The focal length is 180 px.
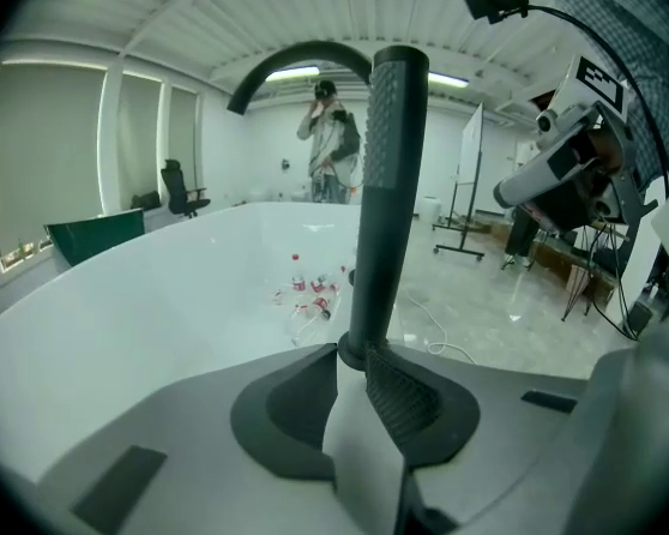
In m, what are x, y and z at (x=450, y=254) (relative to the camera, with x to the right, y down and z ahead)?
(1.365, -0.132, 1.898)

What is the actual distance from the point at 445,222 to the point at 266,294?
13.152 ft

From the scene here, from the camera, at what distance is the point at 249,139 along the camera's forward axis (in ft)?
12.322

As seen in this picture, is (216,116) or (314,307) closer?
(314,307)

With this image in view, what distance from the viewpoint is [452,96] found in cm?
236.4

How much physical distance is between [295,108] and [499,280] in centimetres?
489.2

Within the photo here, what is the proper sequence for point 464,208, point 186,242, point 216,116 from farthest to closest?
point 464,208
point 216,116
point 186,242

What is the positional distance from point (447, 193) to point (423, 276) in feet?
10.773

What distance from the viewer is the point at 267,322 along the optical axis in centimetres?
79.6

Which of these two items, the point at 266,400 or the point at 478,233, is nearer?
the point at 266,400

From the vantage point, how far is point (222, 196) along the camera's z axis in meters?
3.576

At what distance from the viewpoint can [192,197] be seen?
277.8cm

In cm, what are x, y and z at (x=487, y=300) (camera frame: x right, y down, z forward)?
(113.4, 27.2, 109.3)

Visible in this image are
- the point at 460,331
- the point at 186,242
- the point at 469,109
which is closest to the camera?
the point at 186,242

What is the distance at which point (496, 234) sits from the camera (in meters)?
2.607

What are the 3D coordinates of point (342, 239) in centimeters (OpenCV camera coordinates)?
(4.1, -14.9, 94.9)

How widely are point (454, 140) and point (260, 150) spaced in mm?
4600

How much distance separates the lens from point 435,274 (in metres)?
1.489

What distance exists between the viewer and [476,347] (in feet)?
2.487

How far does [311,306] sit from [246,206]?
0.653 m

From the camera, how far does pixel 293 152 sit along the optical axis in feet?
12.325

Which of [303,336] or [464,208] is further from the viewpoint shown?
[464,208]

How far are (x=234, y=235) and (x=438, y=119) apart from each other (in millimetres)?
4510
